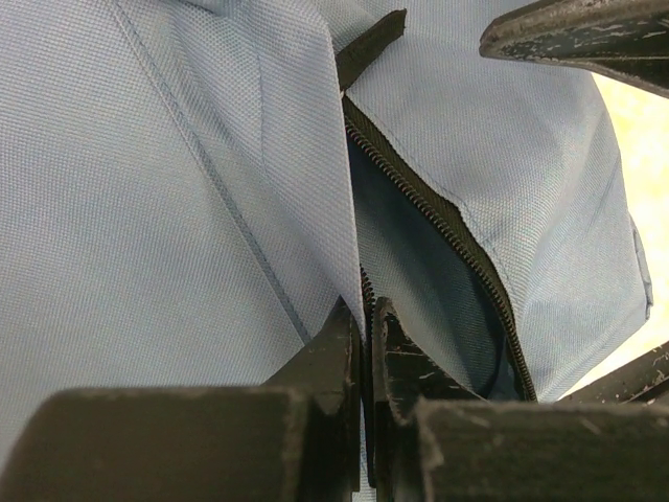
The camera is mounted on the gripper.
### From the viewpoint of this shot, is pixel x=548, y=22 under 200 mm away?
(A) No
(B) Yes
B

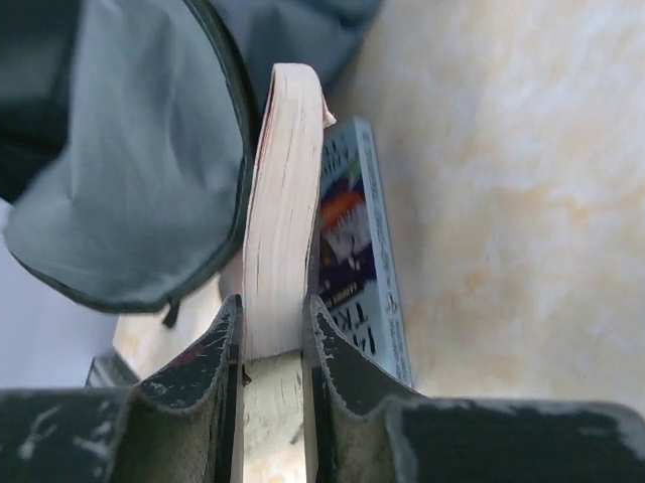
### From the viewpoint of this shot, is pixel x=632, y=61 under 310 mm away?
(A) Yes
(B) No
A

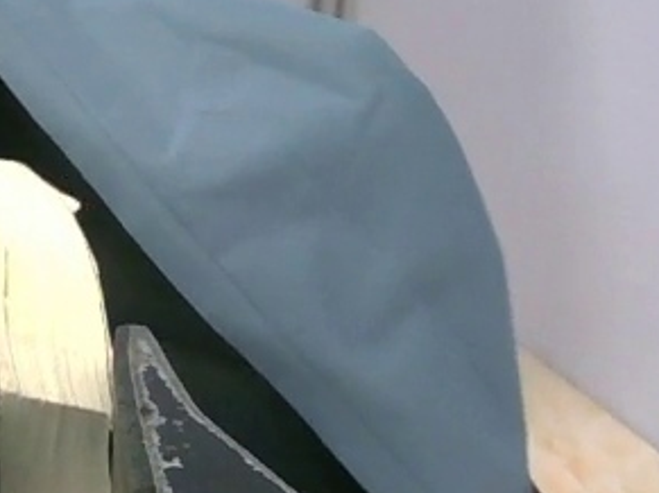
### From the viewpoint of this shot, is pixel x=132, y=87 under 700 mm away?
(A) No
(B) Yes
B

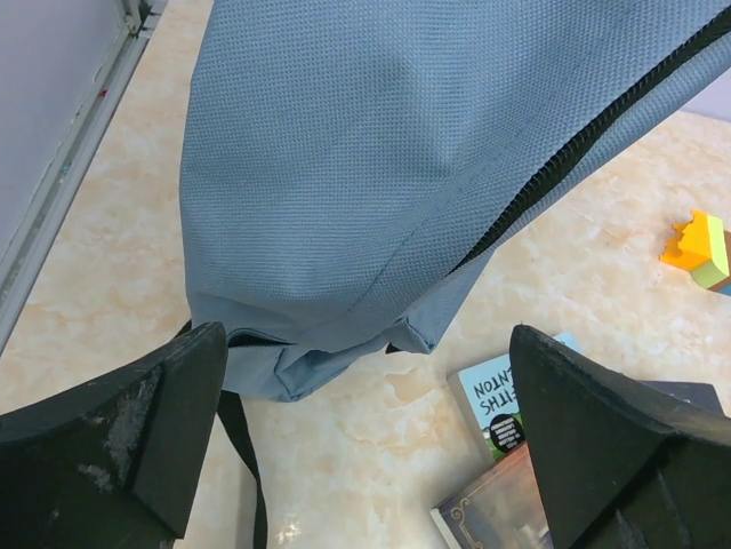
### From the viewpoint of this shot, is pixel x=94, y=84 under 1000 mm away?
(A) Yes
(B) No
A

